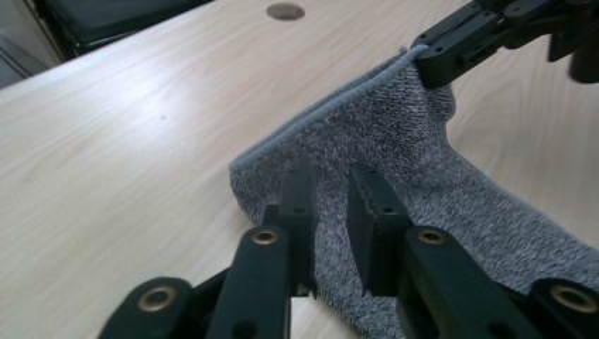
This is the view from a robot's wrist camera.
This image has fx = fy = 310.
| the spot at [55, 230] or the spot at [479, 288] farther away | spot at [55, 230] |
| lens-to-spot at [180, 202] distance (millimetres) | 208 |
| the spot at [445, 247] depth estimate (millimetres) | 63 |
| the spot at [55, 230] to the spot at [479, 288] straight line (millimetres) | 229 |
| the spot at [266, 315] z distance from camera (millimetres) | 49 |
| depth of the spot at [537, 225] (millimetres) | 198 |
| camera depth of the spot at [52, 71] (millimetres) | 283 |
